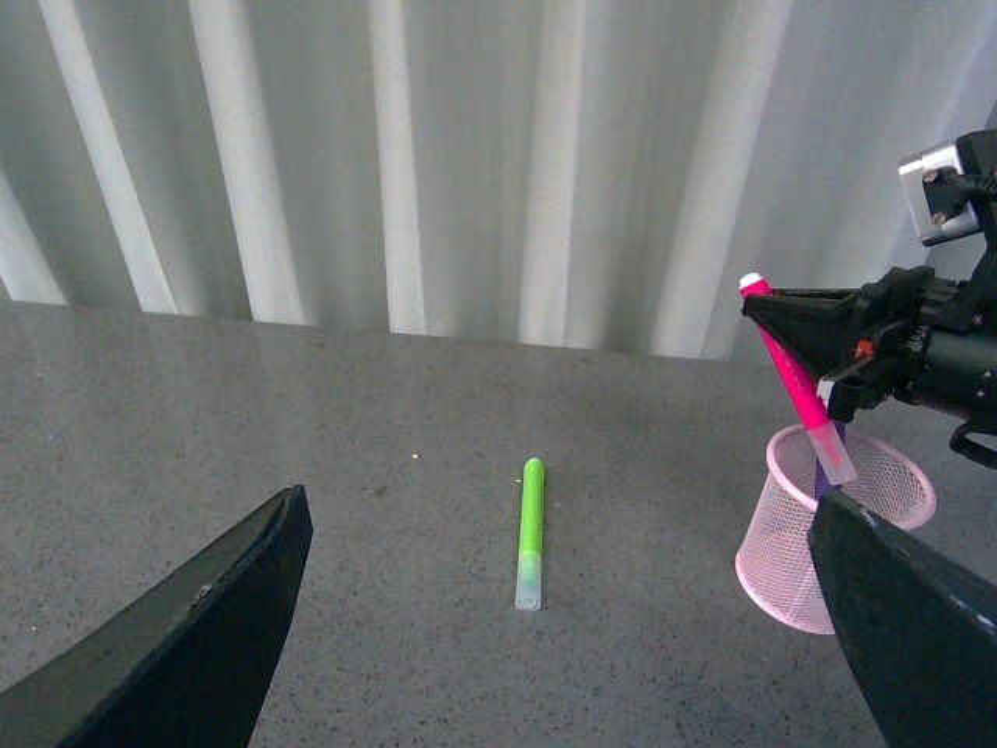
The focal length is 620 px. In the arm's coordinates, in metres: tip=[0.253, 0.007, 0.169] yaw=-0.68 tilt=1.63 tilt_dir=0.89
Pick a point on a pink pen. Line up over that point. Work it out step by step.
Pink pen: at (821, 432)
Spot straight below the gripper: below the picture
Gap right in the picture ≈ 0.166 m
Gap up in the picture ≈ 0.200 m
Picture right, in the arm's axes = (cos(yaw), sin(yaw)) = (cos(-0.68), sin(-0.68)) = (0.778, -0.629)
Picture up, in the arm's axes = (-sin(yaw), cos(yaw)) = (0.629, 0.778)
Move = gap right × picture right + gap up × picture up = 0.166 × (0.778, -0.629) + 0.200 × (0.629, 0.778) = (0.255, 0.051) m
Target = tip + move = (0.253, 0.007) + (0.255, 0.051) = (0.508, 0.058) m
Distance to move = √(0.255² + 0.051²) = 0.260 m
Lined up to begin with (within 0.02 m)? 0.260 ≥ 0.02, so no
